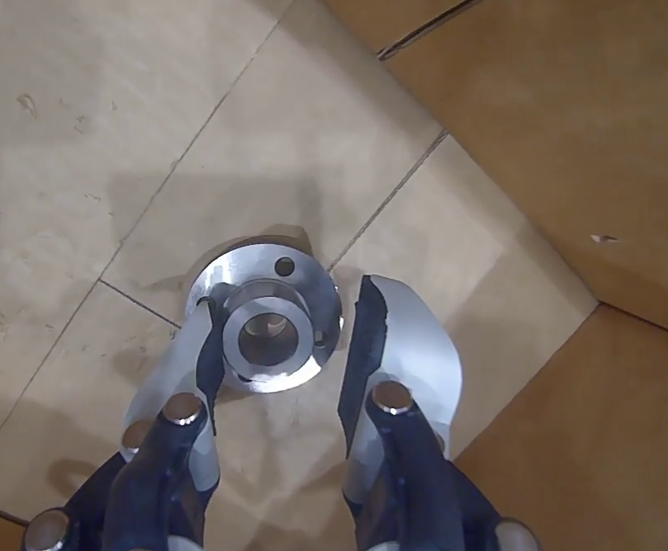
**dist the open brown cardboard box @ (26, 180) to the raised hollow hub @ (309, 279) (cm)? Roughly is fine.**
9 centimeters.

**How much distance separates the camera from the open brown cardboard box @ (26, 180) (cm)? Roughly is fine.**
11 centimeters.

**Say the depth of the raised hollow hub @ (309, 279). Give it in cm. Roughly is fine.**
13 centimeters.

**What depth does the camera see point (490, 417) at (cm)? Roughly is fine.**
19 centimeters.

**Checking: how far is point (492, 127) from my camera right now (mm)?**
120 millimeters.

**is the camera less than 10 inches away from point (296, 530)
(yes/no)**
Yes.

